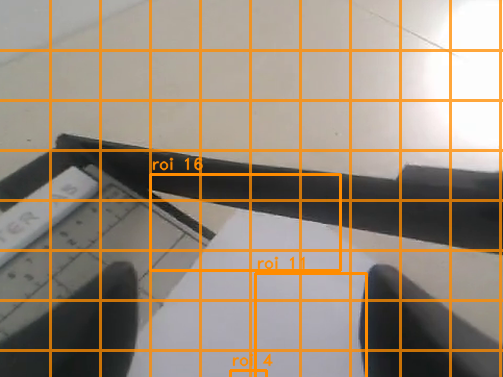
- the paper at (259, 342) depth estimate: 9.1 in
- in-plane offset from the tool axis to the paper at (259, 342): left 0.0 in; down 3.0 in
